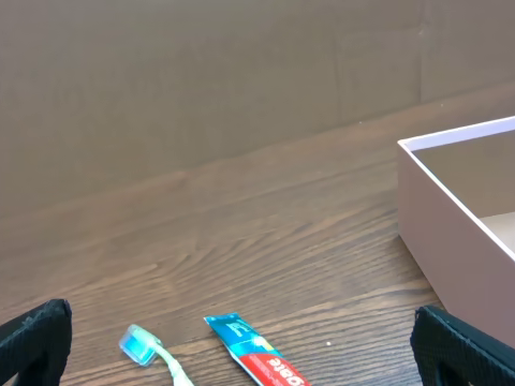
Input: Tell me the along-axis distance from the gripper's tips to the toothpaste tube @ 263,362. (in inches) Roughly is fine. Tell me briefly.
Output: The toothpaste tube @ 263,362: 4 inches.
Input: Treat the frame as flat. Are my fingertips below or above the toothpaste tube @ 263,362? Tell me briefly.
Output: In the frame, the fingertips are above the toothpaste tube @ 263,362.
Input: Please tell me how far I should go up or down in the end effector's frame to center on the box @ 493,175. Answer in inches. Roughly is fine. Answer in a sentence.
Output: The TCP, moving up or down in the gripper's own frame to center on the box @ 493,175, needs to go 2 inches down.
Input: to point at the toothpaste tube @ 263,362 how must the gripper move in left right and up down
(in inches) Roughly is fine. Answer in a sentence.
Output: The move is 1 inch to the right and 6 inches down.
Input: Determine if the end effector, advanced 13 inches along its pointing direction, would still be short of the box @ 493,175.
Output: no
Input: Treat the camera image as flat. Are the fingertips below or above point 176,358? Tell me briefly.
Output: In the camera image, the fingertips are above point 176,358.
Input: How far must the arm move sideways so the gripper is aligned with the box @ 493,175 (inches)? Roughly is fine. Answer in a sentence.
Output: It comes to 9 inches to the right.
